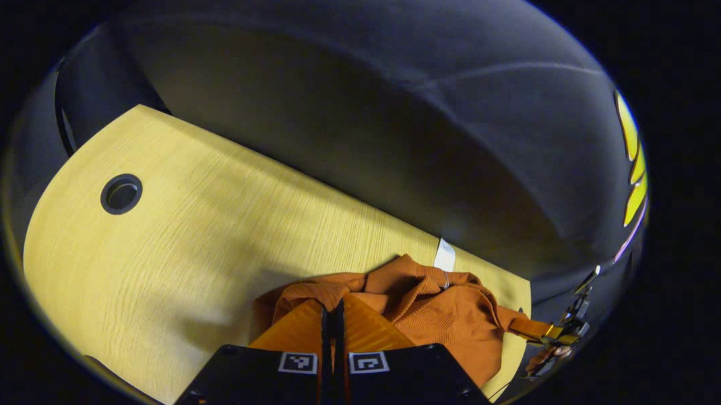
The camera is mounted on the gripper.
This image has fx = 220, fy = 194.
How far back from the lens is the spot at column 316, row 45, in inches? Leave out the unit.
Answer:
3.6
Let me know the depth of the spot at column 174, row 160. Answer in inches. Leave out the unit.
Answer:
6.7
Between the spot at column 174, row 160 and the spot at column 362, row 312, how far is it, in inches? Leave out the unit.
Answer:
10.0
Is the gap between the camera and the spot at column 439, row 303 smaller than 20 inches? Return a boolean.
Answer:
True
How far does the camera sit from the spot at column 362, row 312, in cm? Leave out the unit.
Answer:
11.4
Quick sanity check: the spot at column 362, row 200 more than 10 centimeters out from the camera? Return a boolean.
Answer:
True
